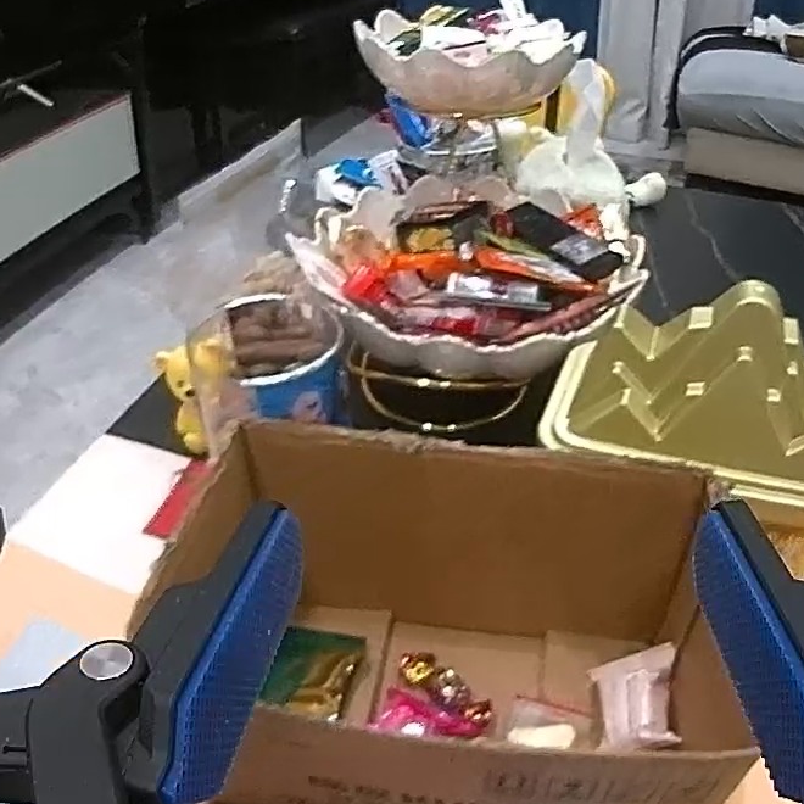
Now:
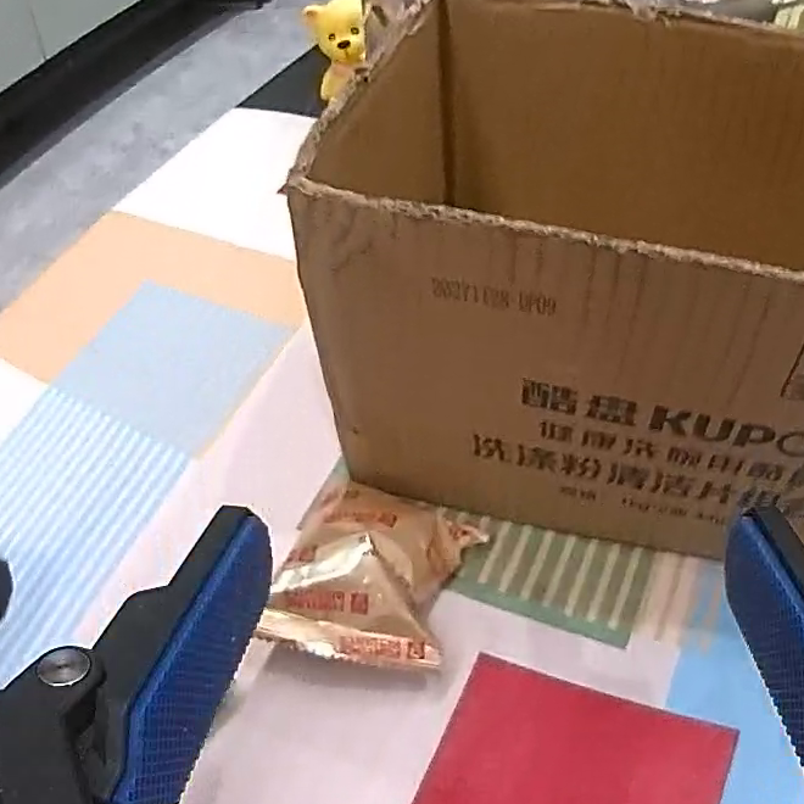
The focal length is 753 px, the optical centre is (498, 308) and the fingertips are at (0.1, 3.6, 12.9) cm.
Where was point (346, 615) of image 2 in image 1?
out of view
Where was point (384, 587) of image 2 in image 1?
out of view
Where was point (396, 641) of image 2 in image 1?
out of view
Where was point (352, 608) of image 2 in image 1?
out of view
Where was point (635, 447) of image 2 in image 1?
out of view
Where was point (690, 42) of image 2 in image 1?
[447, 466]
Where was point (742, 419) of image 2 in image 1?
[466, 801]
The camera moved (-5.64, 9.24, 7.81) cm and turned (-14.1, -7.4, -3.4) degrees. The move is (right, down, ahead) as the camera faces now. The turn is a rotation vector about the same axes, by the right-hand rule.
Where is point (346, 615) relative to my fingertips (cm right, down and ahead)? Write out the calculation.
Match in image 1: out of view, so can't triangulate
Depth ≈ 22.7 cm
Right of the camera ≈ -4.9 cm
Down from the camera ≈ 10.0 cm
Offset = (right, down, depth) − fingertips = (-4.9, 10.0, 22.7) − (0.1, 3.6, 12.9) = (-5.0, 6.4, 9.8) cm
If I closed now, would that point be between the fingertips? no
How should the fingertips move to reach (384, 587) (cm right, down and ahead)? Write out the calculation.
Match in image 1: out of view, so can't triangulate
Depth ≈ 23.0 cm
Right of the camera ≈ -3.7 cm
Down from the camera ≈ 9.0 cm
Offset = (right, down, depth) − fingertips = (-3.7, 9.0, 23.0) − (0.1, 3.6, 12.9) = (-3.8, 5.4, 10.1) cm
If I closed now, would that point be between the fingertips? no
